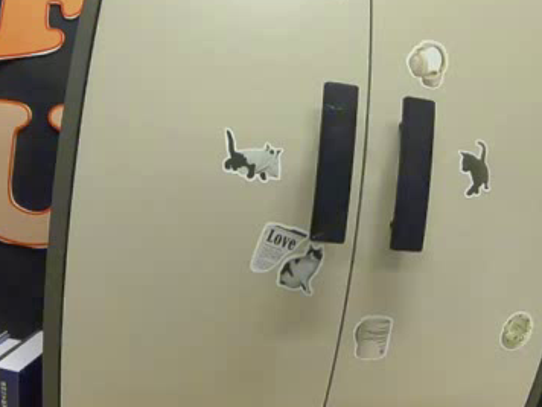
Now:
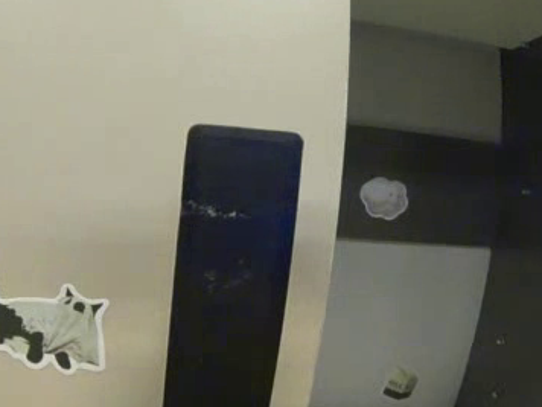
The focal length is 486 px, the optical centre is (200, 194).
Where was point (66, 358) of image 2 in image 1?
[264, 175]
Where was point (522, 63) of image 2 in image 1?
hidden
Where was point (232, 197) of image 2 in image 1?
[339, 104]
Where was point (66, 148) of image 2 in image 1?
[268, 91]
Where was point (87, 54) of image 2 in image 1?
[274, 56]
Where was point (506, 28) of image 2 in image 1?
hidden
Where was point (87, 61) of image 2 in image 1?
[275, 59]
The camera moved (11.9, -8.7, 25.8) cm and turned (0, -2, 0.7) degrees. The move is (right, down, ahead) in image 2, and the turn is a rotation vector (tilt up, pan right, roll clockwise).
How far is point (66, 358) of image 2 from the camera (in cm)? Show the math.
Match in image 1: (264, 175)
Lens distortion: too large to triangulate
Estimated depth ≈ 16.2 cm
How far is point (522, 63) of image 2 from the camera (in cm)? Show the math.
Match in image 1: hidden, so can't triangulate
Estimated depth ≈ 39.4 cm
